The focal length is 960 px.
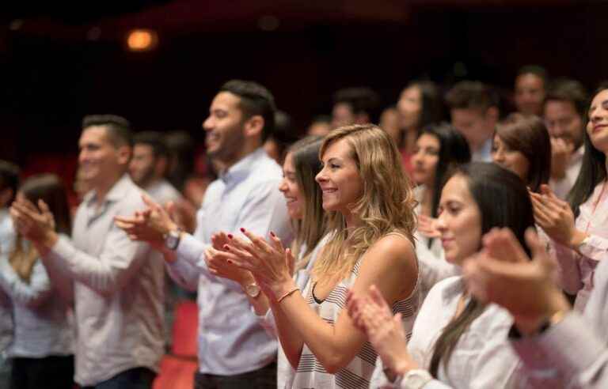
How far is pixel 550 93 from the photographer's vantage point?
4742 mm

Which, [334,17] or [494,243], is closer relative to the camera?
[494,243]

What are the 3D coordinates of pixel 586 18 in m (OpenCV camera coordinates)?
(2.38, -1.49, 8.14)

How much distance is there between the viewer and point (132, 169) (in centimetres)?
615

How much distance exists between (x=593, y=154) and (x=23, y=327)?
8.06ft

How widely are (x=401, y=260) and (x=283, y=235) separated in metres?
1.10

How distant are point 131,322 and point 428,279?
4.24 feet

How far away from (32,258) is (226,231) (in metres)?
1.12

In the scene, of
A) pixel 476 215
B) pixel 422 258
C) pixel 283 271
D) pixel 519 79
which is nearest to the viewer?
pixel 476 215

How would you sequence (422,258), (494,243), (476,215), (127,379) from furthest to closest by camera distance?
1. (127,379)
2. (422,258)
3. (476,215)
4. (494,243)

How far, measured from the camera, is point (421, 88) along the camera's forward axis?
5.68m

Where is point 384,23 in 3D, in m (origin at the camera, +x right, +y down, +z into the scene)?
(0.75, -1.59, 8.95)

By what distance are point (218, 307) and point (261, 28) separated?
245 inches

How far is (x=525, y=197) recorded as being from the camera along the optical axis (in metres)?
2.07

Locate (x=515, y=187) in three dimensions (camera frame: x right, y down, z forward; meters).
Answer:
(0.45, -0.01, 2.06)

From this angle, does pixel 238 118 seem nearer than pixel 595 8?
Yes

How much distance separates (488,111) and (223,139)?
1.95 metres

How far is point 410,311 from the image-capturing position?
2572 millimetres

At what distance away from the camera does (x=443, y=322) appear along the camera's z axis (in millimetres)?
2119

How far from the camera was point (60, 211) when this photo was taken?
4316mm

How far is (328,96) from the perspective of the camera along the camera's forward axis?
9.43 meters

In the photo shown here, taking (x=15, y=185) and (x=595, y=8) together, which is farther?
(x=595, y=8)

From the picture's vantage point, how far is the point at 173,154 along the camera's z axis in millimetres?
7219
